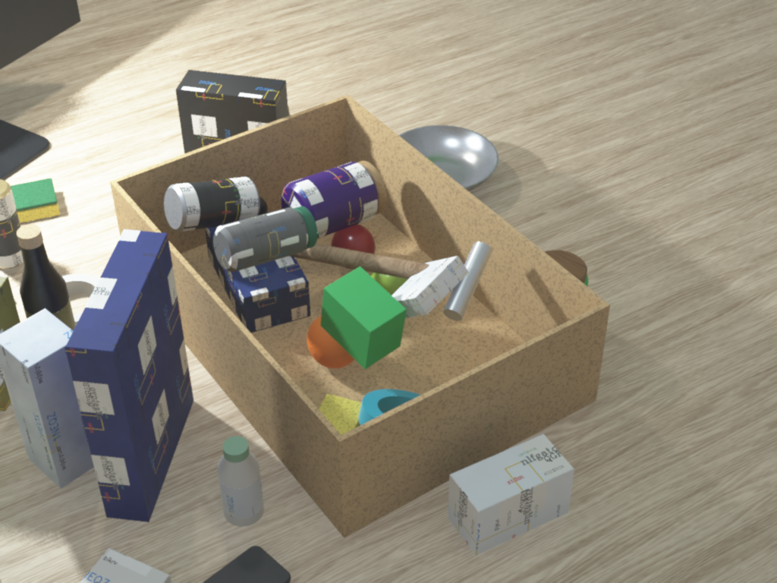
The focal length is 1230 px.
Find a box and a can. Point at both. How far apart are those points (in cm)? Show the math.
Box: at (430, 286), depth ≈ 157.6 cm
Can: at (210, 203), depth ≈ 171.3 cm
Gap across the image ≈ 32.2 cm
Depth gap = 171.3 - 157.6 = 13.7 cm
Straight-line distance = √(gap across the image² + depth gap²) = √(32.2² + 13.7²) = 35.0 cm
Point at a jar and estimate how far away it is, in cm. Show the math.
Pixel: (338, 196)
Opposite edges: (324, 171), (343, 228)
Size in the image = √((343 - 324)² + (228 - 171)²) = 60 px
True size ≈ 8.7 cm
Depth = focal length · true size / size in the image = 1230 · 8.7 / 60 = 178.3 cm
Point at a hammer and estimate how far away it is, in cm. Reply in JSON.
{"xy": [407, 269], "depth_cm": 165.1}
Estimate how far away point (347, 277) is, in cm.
159.5
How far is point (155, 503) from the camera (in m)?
1.515
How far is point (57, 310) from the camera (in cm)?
161.2
